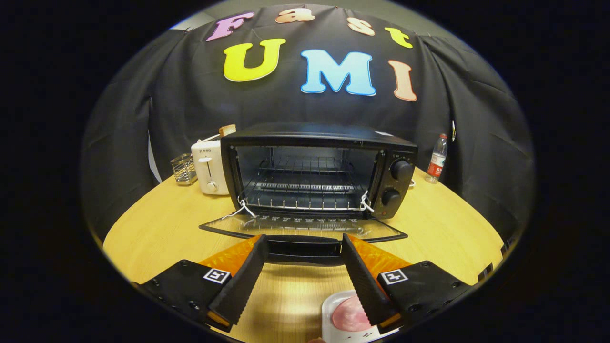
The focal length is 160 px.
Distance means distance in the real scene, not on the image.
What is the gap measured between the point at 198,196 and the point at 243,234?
232 millimetres

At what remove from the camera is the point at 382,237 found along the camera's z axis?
0.830 feet

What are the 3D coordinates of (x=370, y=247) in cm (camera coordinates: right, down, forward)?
(5.1, 6.6, 11.2)

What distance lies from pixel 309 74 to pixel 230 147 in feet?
1.933

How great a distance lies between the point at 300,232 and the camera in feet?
0.881

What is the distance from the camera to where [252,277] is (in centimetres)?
8.6

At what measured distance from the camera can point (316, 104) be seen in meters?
0.612

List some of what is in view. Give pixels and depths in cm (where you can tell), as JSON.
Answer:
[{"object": "small wire holder", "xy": [184, 169]}, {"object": "white pop-up toaster", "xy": [209, 166], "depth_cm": 32.6}, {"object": "round wooden table", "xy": [157, 233]}, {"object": "black toaster oven", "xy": [319, 171]}, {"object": "plastic bottle", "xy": [436, 160], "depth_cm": 43.1}]

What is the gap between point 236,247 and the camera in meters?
0.109

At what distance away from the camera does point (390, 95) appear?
598 mm

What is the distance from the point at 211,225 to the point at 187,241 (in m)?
0.075

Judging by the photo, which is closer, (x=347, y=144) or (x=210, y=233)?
(x=347, y=144)

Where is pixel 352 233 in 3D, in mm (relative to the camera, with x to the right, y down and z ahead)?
(82, 120, 268)

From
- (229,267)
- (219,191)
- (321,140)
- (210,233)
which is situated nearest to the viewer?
(229,267)

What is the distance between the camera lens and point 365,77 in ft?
1.829

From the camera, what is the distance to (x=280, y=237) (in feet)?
0.490

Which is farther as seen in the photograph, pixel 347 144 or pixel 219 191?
pixel 219 191

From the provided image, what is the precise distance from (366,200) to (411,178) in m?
0.097
